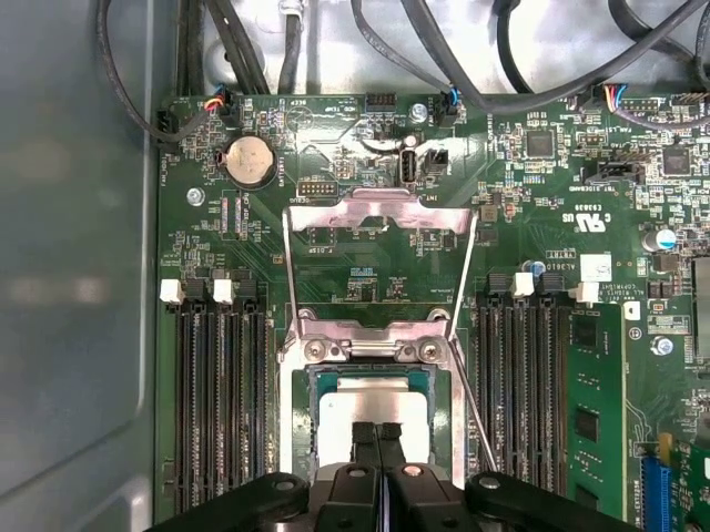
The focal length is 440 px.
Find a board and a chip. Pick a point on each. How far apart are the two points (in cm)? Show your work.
Board: at (568, 185), depth: about 18.5 cm
Chip: at (585, 420), depth: about 16.2 cm
Difference across the image: about 9.2 cm
Depth difference = 18.5 - 16.2 = 2.3 cm
Total distance = sqrt(difference across the image^2 + depth difference^2) = sqrt(9.2^2 + 2.3^2) = 9.5 cm
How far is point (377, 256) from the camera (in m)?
0.184
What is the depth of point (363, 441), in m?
0.142
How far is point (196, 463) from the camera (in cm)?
17.9
